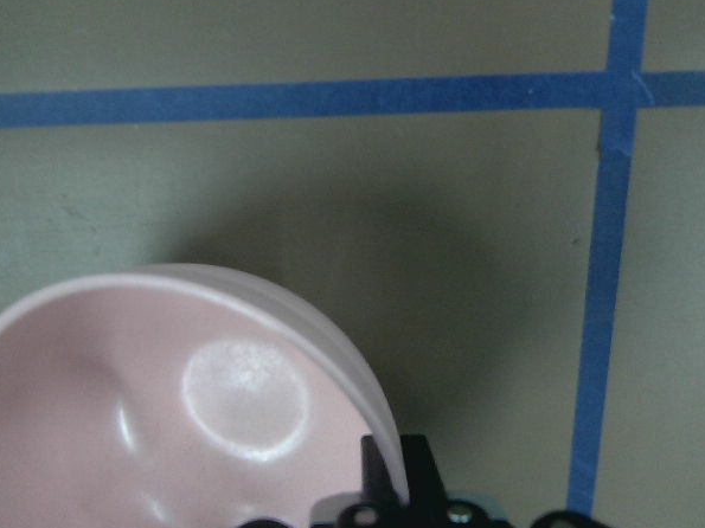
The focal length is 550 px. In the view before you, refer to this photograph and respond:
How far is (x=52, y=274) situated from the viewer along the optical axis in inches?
7.23

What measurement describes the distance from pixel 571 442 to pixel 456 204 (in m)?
0.096

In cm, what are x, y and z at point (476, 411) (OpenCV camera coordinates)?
(4.3, 5.2, 19.1)

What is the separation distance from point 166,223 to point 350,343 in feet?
0.232

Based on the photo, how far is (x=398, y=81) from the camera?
0.533ft

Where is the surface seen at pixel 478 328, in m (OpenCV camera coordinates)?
(0.042, 0.022, 0.183)

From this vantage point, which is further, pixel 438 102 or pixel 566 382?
pixel 566 382

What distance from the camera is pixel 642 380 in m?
0.186

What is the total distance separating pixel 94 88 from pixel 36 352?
79 millimetres

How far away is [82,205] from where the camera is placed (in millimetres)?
177

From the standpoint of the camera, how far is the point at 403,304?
0.182 m

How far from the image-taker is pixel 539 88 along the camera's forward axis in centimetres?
16.2

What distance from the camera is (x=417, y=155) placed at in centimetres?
16.8

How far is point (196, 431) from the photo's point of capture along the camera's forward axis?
0.186 m

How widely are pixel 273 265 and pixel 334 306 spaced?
2.4cm

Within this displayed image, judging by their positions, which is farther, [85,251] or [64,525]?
[85,251]

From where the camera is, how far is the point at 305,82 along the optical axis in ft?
0.537

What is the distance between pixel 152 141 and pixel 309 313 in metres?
0.072

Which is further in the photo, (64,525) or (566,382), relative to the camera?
(566,382)

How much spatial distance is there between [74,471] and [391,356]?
0.105 m

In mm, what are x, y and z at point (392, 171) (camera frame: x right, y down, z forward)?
(12, -29, 170)
